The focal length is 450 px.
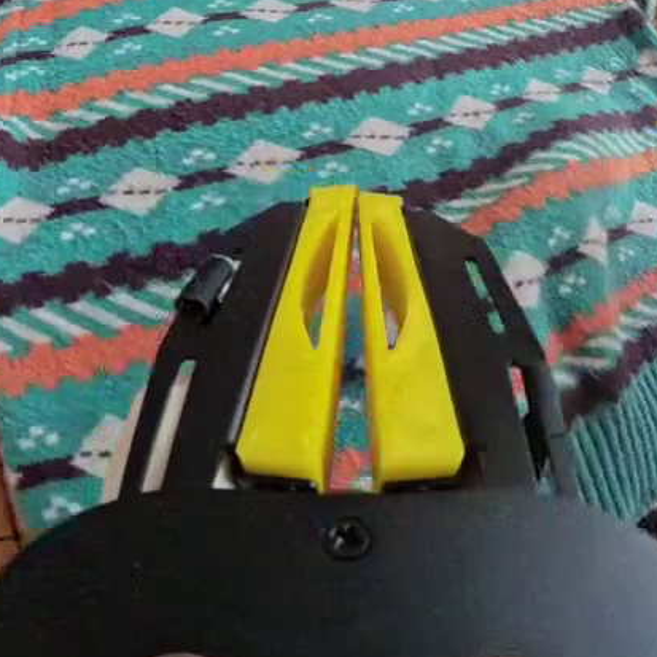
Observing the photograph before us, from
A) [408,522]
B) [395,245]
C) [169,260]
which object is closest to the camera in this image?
[408,522]

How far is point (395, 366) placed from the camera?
8.1 cm

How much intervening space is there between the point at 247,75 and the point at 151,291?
0.164m

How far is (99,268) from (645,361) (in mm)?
340

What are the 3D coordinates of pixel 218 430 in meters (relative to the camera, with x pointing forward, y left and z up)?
(0.073, 0.018, -0.017)

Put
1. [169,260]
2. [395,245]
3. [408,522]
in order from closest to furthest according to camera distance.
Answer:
[408,522], [395,245], [169,260]

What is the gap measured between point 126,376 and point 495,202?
235 millimetres

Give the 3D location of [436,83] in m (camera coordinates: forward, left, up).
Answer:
(0.290, -0.080, 0.178)

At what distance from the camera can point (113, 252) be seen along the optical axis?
23.5 cm

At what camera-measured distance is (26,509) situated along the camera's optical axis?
0.199m

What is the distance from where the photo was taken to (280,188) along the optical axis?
0.839ft

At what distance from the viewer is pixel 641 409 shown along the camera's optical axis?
25.4cm

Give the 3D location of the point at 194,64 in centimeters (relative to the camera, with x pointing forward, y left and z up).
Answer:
(27.1, 10.0, 17.9)

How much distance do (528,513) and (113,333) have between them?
220 millimetres

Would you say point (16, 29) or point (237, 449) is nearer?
point (237, 449)

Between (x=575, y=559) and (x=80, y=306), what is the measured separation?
0.792ft

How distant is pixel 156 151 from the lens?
0.825 feet

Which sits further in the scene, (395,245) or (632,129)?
(632,129)

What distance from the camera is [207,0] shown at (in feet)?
0.941

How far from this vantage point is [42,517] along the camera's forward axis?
0.654 feet

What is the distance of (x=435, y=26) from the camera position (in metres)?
0.308

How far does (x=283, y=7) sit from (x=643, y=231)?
338mm

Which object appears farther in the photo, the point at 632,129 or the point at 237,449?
the point at 632,129
